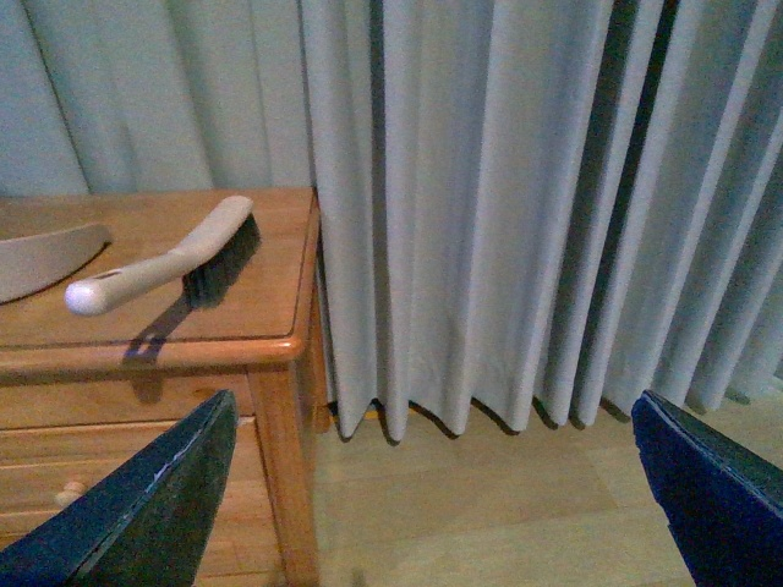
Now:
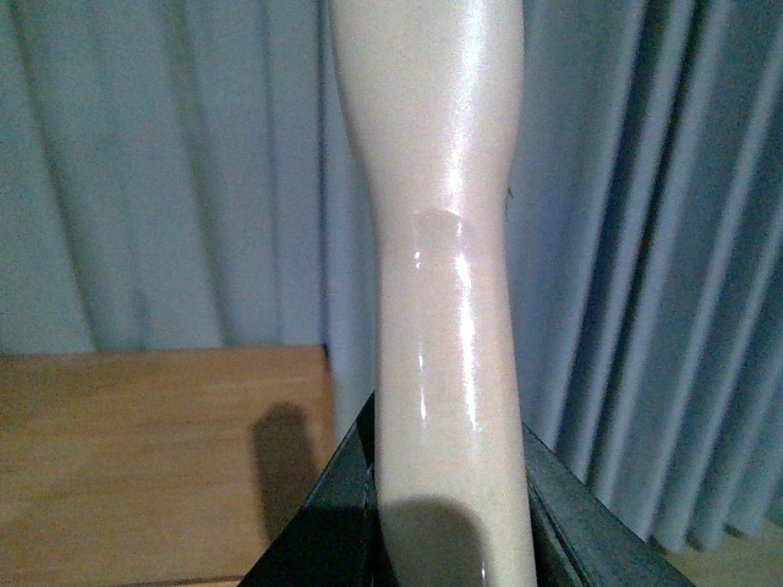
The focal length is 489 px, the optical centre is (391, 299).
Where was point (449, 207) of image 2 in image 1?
out of view
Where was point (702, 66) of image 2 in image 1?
out of view
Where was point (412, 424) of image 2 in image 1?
moved
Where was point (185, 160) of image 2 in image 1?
out of view
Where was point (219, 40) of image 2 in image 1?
out of view
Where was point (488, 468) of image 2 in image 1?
moved
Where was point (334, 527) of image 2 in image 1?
on the gripper
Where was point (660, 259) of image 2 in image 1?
[751, 57]
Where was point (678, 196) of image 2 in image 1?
out of view
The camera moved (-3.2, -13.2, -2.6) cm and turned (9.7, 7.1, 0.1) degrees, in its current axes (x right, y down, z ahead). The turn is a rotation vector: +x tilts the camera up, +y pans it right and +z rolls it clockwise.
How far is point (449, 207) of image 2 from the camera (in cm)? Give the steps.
Same point in image 1: out of view, so can't triangulate
Estimated depth ~ 8.1 cm
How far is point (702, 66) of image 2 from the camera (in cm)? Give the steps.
Same point in image 1: out of view, so can't triangulate
Estimated depth ~ 60.1 cm
